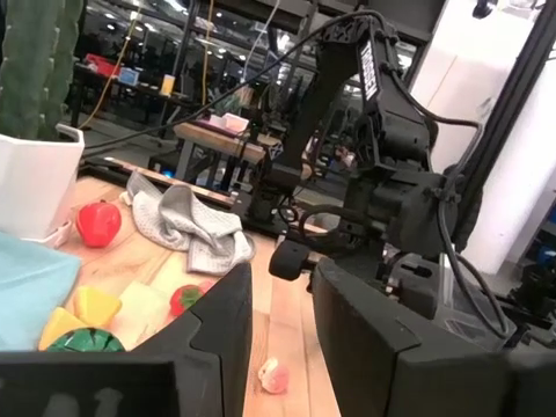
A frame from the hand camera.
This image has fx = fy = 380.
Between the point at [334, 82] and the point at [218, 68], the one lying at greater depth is the point at [218, 68].
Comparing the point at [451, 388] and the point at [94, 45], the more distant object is the point at [94, 45].
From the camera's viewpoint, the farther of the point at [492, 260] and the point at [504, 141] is the point at [492, 260].
